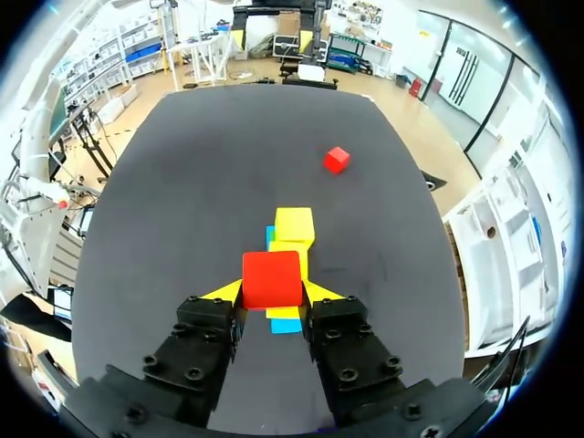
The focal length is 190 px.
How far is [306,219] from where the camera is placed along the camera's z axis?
0.526 ft

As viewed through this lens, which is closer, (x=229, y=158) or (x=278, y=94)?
(x=229, y=158)

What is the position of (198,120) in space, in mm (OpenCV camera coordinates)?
(-183, -207, 369)

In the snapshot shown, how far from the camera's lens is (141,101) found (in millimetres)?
2016

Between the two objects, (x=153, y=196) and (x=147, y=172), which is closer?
(x=153, y=196)

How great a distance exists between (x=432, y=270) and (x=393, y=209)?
0.124m

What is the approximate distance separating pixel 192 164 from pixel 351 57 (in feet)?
12.359

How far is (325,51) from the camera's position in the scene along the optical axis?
88.49 inches

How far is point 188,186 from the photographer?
27.7 centimetres

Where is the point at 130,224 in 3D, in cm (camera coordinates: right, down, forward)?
(-23.5, 1.8, 23.5)

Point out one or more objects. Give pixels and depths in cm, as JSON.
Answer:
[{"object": "yellow cubes", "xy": [294, 225], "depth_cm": 15.6}, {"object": "red cube", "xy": [272, 278], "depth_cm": 10.0}]

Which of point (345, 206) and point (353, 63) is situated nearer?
point (345, 206)

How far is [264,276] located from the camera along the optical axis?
0.331ft

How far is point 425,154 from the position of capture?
1597 mm

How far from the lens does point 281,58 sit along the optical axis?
2.543 metres

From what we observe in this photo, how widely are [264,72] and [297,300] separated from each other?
309.7 centimetres

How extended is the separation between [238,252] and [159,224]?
12.9 cm

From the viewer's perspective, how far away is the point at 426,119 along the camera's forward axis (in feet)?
6.920
